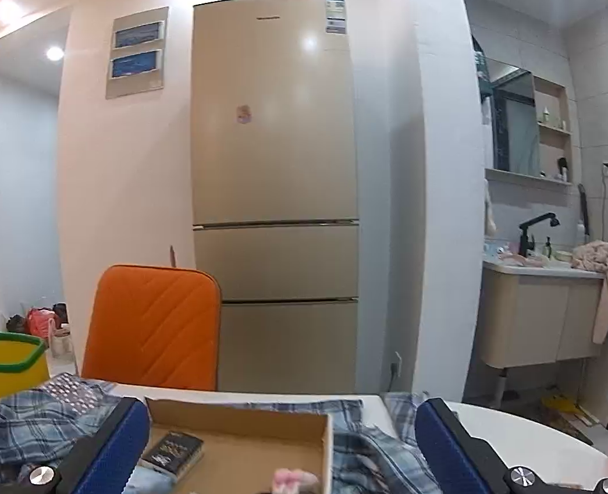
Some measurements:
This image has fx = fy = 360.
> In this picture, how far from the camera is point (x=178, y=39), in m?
Depth: 1.487 metres.
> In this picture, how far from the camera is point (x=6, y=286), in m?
Depth: 2.244 metres.
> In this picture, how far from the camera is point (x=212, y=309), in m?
Depth: 0.549 metres.
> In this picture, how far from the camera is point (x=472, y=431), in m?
Depth: 0.382 metres.
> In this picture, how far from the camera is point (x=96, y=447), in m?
Depth: 0.069 metres.
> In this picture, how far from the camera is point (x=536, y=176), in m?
Depth: 1.559 metres.
